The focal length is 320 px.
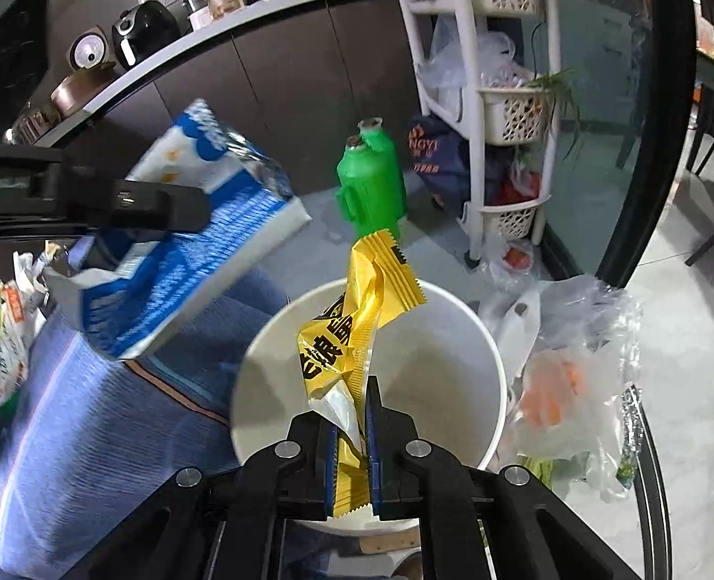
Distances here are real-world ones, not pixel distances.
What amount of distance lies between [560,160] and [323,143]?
2.515 ft

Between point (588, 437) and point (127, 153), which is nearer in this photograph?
point (588, 437)

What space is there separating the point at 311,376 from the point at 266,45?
104.4 cm

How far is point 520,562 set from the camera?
3.8cm

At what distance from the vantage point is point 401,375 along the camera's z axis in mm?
367

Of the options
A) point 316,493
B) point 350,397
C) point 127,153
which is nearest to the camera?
point 316,493

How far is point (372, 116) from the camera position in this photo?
38.35 inches

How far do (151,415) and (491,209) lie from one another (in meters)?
0.723

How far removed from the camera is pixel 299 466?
0.234ft

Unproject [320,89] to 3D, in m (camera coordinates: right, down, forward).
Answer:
(-0.115, -0.653, 0.878)

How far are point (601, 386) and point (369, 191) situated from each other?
0.668m

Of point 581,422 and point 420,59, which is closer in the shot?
point 581,422

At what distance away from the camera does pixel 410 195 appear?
43.37 inches

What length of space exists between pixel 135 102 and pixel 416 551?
58.50 inches

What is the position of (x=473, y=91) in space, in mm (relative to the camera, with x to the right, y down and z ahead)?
(211, -366, 470)

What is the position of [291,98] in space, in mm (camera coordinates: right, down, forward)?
(-208, -630, 890)

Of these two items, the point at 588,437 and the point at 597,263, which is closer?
the point at 588,437

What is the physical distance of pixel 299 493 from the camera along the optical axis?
0.062 m

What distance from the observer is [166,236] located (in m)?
0.109

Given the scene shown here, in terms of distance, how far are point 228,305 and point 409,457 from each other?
20.7cm

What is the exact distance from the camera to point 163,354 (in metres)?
0.175

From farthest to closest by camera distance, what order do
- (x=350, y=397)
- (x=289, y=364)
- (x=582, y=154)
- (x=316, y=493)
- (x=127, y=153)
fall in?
1. (x=127, y=153)
2. (x=582, y=154)
3. (x=289, y=364)
4. (x=350, y=397)
5. (x=316, y=493)

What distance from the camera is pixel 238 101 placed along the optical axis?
2.834 feet
